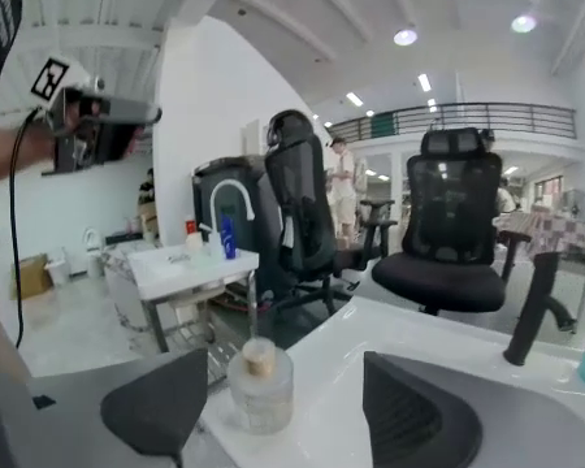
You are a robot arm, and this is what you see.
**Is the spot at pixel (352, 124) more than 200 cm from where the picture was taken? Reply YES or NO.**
YES

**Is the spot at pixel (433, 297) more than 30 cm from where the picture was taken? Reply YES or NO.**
YES

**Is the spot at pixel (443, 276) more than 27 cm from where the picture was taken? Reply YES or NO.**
YES

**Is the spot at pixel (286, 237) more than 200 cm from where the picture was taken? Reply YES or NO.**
NO

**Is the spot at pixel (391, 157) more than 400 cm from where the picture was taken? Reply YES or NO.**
YES

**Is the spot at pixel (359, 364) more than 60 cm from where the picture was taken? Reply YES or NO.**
NO

